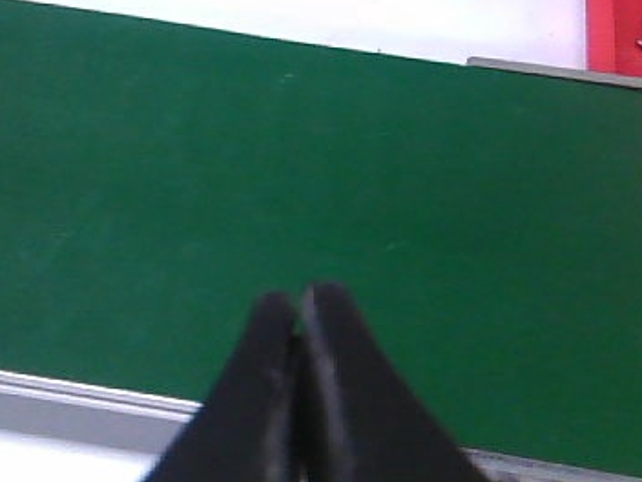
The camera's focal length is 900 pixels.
what is distance of the red tray near (637, 62) to the camera
=> ~44.5 centimetres
The red tray near (637, 62), relative to the gripper: left side or right side?
=> Right
